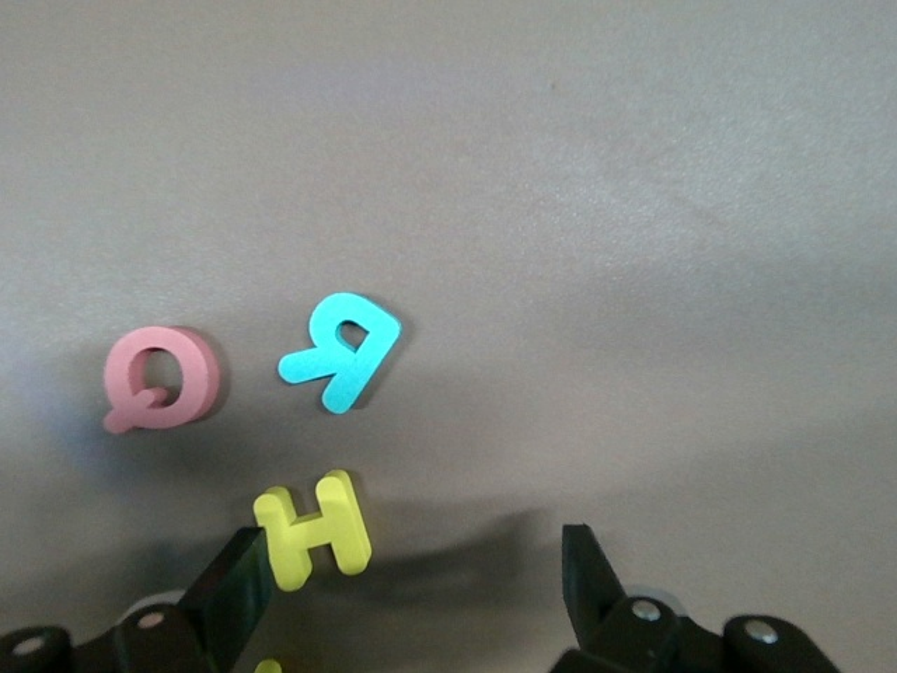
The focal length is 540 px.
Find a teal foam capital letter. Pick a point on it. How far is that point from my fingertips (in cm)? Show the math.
Where the fingertips would meet: at (416, 536), depth ~ 16.4 cm
Teal foam capital letter: at (334, 358), depth ~ 16.3 cm
Ahead = object depth - fingertip depth = 16.3 - 16.4 = -0.1 cm
Right of the fingertips ~ -2.4 cm
Down from the fingertips ~ -5.4 cm
Distance = sqrt(ahead**2 + right**2 + down**2) = sqrt((-0.1)**2 + (-2.4)**2 + (-5.4)**2) = 5.9 cm
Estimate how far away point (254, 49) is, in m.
0.17
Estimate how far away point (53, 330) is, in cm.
17.3
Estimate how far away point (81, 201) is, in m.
0.17
